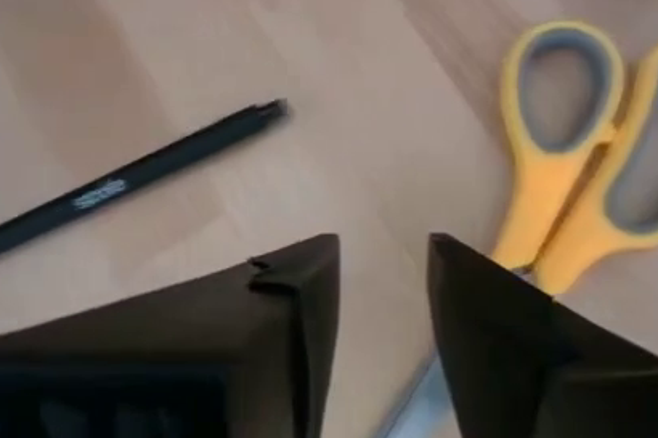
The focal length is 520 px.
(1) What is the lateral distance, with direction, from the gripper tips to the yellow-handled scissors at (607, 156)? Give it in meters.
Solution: 0.080 m right to line up with the yellow-handled scissors at (607, 156).
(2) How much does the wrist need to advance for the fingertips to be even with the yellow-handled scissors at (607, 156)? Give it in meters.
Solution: Around 0.065 m forward.
